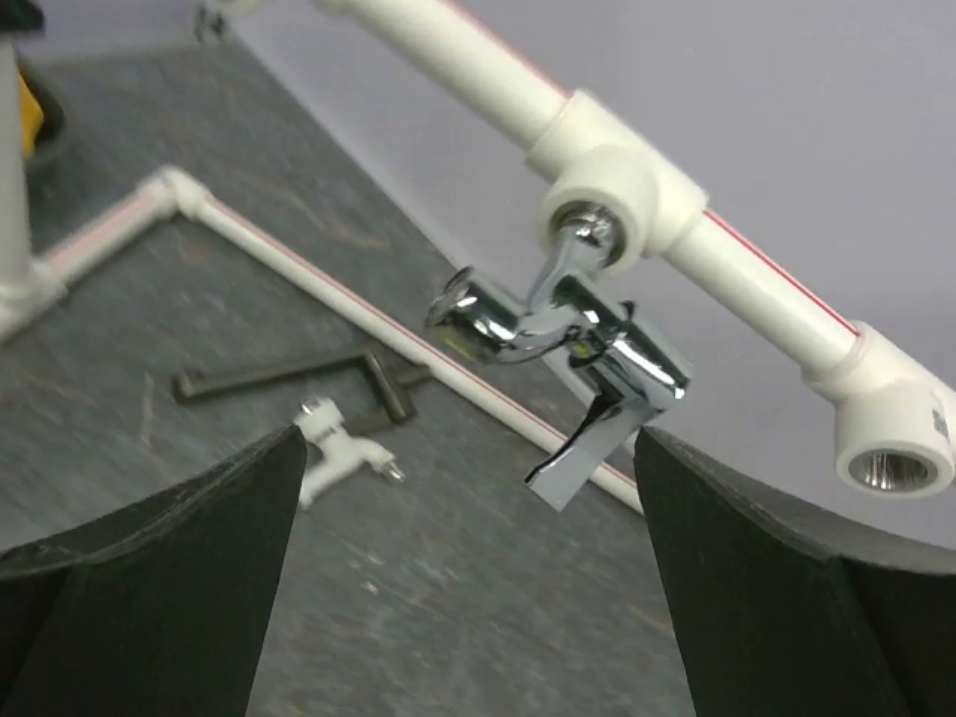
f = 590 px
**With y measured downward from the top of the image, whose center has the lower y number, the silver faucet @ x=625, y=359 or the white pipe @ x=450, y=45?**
The white pipe.

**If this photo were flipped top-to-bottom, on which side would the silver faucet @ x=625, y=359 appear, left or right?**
Right.

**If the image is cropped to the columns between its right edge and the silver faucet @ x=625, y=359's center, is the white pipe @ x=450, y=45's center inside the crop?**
No.

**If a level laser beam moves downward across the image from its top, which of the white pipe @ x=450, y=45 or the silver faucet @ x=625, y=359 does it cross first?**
The white pipe.

